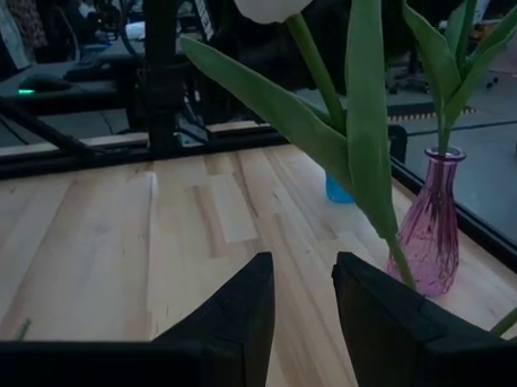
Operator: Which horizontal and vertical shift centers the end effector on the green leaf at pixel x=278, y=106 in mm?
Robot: left by 9 millimeters, up by 44 millimeters
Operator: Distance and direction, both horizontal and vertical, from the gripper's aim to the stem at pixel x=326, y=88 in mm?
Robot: right by 6 millimeters, up by 49 millimeters
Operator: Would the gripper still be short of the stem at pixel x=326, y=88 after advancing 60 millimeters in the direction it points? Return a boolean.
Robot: false
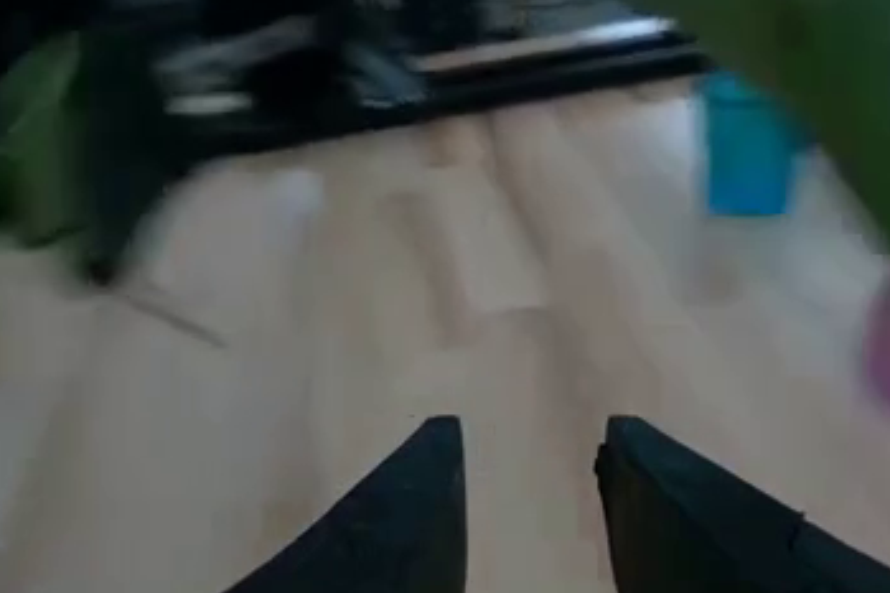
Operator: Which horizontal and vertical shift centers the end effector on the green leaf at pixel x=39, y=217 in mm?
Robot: left by 120 millimeters, up by 4 millimeters
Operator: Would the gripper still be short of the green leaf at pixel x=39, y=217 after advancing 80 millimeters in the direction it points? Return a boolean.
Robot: true
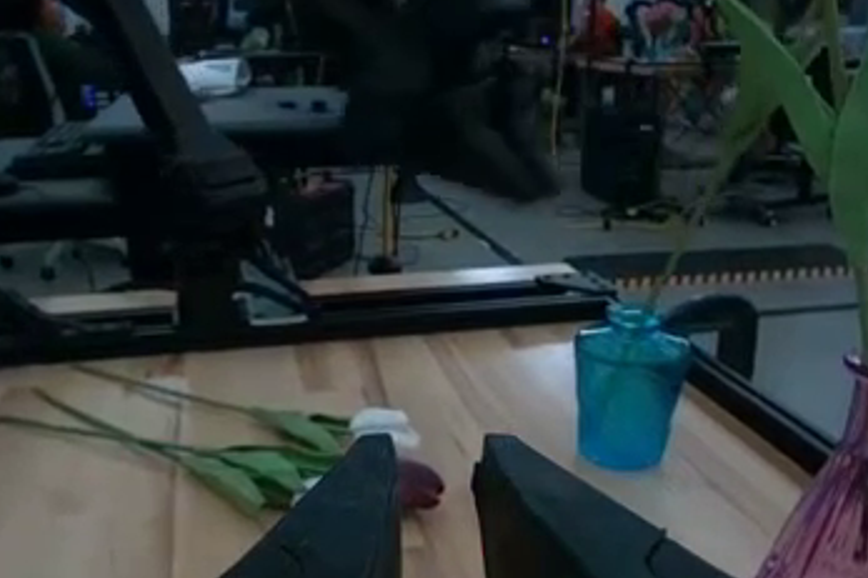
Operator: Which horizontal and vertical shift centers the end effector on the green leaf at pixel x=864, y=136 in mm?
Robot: right by 162 millimeters, up by 20 millimeters
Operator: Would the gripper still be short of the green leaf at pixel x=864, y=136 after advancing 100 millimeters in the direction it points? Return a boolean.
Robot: true
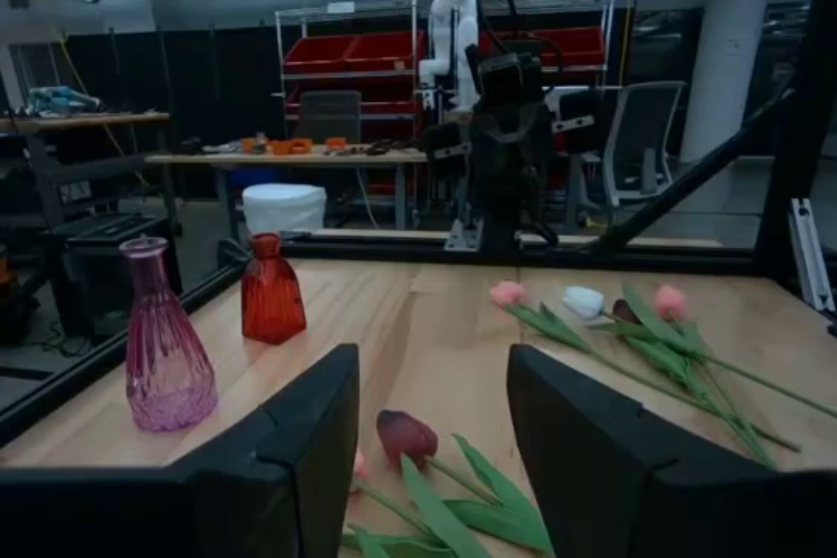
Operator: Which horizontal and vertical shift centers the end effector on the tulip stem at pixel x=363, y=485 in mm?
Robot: left by 33 millimeters, down by 193 millimeters
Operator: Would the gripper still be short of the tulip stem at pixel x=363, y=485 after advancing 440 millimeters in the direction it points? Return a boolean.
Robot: false
